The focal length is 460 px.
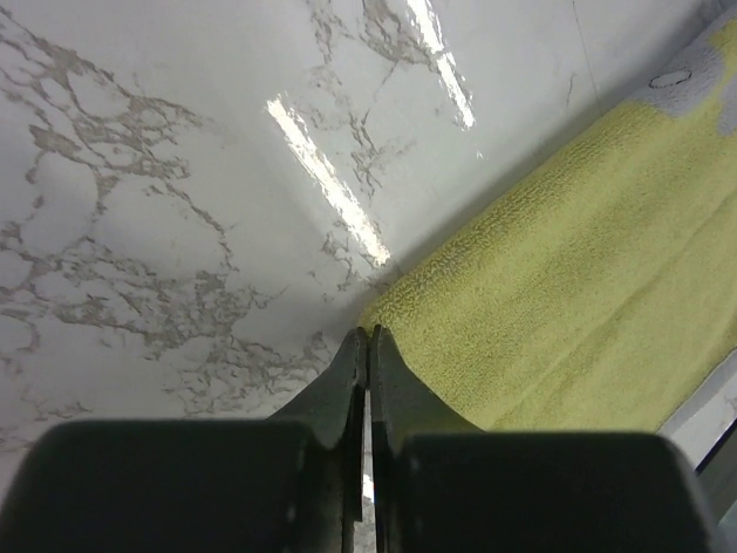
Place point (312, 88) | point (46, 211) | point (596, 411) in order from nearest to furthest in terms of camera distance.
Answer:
1. point (46, 211)
2. point (312, 88)
3. point (596, 411)

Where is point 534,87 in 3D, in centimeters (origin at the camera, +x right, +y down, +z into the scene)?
(6.0, -6.8, 16.4)

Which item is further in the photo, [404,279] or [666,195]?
[666,195]

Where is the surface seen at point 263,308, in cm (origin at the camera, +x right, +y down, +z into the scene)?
(-3.2, 1.0, 14.0)

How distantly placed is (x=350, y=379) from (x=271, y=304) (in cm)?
5.1

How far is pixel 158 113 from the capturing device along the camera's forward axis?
11.0 cm

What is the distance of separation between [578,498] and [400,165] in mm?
128

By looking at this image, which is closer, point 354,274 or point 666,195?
point 354,274

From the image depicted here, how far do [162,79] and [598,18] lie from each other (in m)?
0.15

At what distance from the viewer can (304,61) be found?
0.12m

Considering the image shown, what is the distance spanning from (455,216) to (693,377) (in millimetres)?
249

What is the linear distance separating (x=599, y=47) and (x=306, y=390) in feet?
0.56

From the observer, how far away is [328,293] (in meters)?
0.15

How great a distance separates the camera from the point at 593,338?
0.725 feet

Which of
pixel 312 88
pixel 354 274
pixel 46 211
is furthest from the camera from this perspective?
pixel 354 274

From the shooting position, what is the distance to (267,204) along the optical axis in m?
0.13

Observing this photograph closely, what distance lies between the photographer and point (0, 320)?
0.354 ft

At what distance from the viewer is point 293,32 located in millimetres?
119

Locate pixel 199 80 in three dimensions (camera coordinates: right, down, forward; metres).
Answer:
(-0.041, -0.048, 0.112)

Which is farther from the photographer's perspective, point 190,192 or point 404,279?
point 404,279

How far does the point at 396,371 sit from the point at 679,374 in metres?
0.27

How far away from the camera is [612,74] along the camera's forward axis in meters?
0.18

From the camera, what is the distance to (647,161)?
186 millimetres
